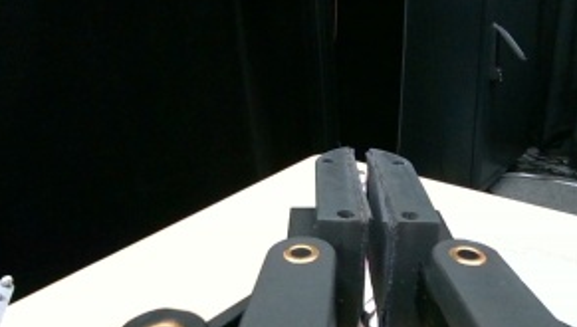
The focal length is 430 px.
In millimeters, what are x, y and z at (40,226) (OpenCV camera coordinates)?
(-588, 151, 1074)

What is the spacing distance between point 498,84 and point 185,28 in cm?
107.7

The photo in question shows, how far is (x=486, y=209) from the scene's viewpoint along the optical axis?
0.47 meters

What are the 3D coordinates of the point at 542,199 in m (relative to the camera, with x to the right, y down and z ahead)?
(1.011, 0.143, 1.640)

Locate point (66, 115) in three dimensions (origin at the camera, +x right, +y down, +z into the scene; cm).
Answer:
(-52.3, -11.3, 105.7)

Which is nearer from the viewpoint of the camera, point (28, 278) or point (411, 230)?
point (411, 230)

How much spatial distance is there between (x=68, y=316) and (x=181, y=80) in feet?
3.06

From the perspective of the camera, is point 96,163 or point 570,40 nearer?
point 96,163

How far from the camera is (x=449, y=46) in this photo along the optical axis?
1.42 meters

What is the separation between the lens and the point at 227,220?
53.0cm

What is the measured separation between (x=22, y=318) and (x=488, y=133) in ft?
4.93

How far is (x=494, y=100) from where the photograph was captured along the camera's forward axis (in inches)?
58.93

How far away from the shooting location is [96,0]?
3.422ft

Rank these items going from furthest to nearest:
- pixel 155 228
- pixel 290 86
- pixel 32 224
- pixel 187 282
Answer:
pixel 290 86 → pixel 155 228 → pixel 32 224 → pixel 187 282

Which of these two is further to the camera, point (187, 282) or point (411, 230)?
point (187, 282)

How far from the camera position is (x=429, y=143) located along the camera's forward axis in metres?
1.59

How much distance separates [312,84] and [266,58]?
191 mm

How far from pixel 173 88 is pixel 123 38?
18.9cm

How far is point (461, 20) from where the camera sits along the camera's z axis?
1.37 metres

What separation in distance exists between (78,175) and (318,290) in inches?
46.06

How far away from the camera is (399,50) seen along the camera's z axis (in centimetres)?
135.6

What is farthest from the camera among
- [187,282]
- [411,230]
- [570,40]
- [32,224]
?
[570,40]

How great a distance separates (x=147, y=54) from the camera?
116.2cm
